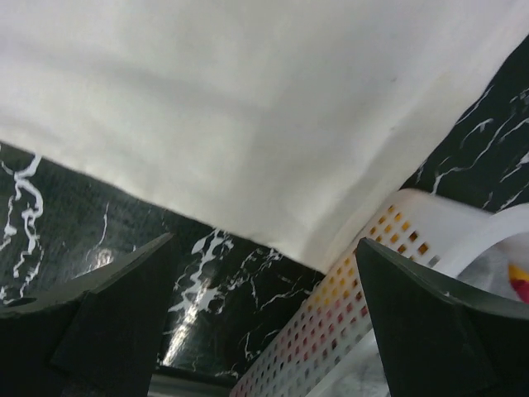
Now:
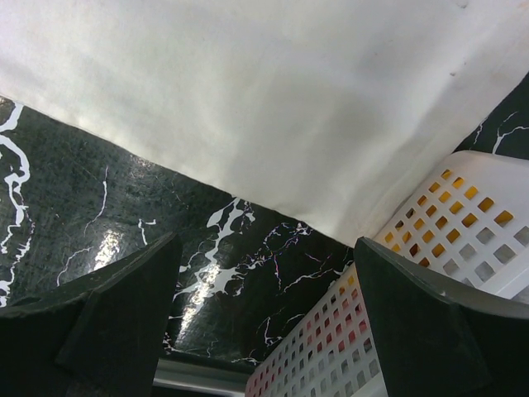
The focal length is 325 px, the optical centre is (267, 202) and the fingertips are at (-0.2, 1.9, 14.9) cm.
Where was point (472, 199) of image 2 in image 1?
[405, 232]
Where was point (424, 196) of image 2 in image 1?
[374, 227]
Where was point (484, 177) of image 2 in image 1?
[414, 213]
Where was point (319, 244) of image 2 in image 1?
[289, 268]
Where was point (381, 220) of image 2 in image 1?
[342, 246]
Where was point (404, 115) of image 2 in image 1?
[355, 160]
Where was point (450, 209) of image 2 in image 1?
[391, 239]
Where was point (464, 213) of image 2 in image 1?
[399, 243]
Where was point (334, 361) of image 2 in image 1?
[299, 370]
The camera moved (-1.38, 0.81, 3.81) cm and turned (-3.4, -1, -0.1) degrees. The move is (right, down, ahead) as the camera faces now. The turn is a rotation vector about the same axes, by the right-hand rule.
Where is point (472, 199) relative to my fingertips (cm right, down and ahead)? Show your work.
In image 1: (405, 232)
Lens distortion: small
With the camera's turn undone = (405, 232) rotated by (3.4, 1, 0.1) degrees = (411, 213)
Disparity in x = 411 - 472 = -61 px
Pixels from centre = 411 - 267 = 144 px
Depth = (focal length * move right - pixels from centre * move ahead) / disparity = (325 * (-1.38) - 144 * 3.81) / (-61) = (-448.5 - 548.64) / (-61) = -997.14 / (-61) = 16.3 cm
Right of the camera = (x - centre x) * depth / focal length = (472 - 267) * 16.3 / 325 = 10.3 cm
Down from the camera = (y - centre y) * depth / focal length = (199 - 202) * 16.3 / 325 = -0.2 cm
Offset = (right, down, depth) - fingertips = (10.3, -0.2, 16.3) - (-0.2, 1.9, 14.9) = (10.5, -2.1, 1.4) cm
Is that point where the fingertips would close? no
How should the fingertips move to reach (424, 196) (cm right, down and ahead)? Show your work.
In image 1: (374, 227)
Lens distortion: small
With the camera's turn undone = (374, 227) rotated by (3.4, 1, 0.1) degrees = (380, 208)
Disparity in x = 380 - 424 = -44 px
Pixels from centre = 380 - 267 = 113 px
Depth = (focal length * move right - pixels from centre * move ahead) / disparity = (325 * (-1.38) - 113 * 3.81) / (-44) = (-448.5 - 430.53) / (-44) = -879.03 / (-44) = 20.0 cm
Right of the camera = (x - centre x) * depth / focal length = (424 - 267) * 20.0 / 325 = 9.7 cm
Down from the camera = (y - centre y) * depth / focal length = (196 - 202) * 20.0 / 325 = -0.4 cm
Offset = (right, down, depth) - fingertips = (9.7, -0.4, 20.0) - (-0.2, 1.9, 14.9) = (9.9, -2.3, 5.1) cm
Is that point where the fingertips would close? no
